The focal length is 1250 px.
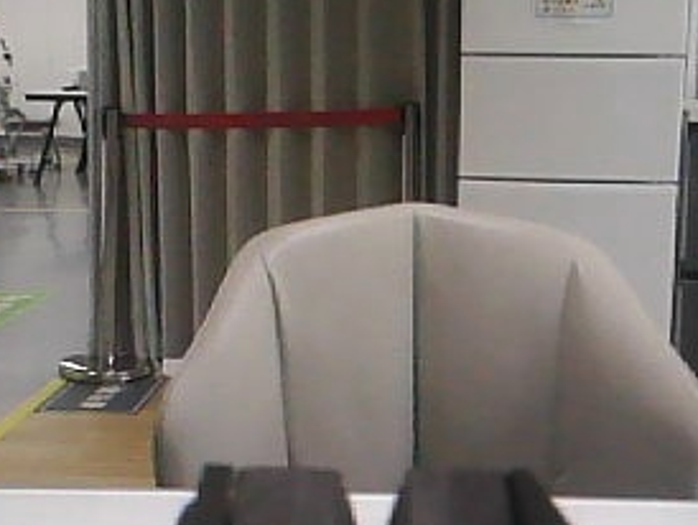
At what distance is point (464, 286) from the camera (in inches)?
47.02

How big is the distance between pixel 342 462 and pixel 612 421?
250 mm

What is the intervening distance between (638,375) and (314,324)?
0.298 metres

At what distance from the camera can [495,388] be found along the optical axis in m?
1.168

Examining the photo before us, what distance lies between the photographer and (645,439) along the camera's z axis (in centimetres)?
109.2

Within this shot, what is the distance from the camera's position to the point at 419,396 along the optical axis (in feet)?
3.916

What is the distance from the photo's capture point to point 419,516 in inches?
4.00

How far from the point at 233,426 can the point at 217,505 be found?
1006 mm

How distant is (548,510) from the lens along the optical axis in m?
0.100

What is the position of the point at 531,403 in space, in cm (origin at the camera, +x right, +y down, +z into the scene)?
(16.9, 13.1, 115.6)

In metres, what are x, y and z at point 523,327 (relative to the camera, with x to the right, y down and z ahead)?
(0.164, 0.061, 1.168)

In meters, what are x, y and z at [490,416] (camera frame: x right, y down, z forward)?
(0.133, 0.145, 1.168)

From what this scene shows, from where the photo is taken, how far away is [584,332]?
1.142m

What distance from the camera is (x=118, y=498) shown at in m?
0.900

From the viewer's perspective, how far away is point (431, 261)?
1214 mm
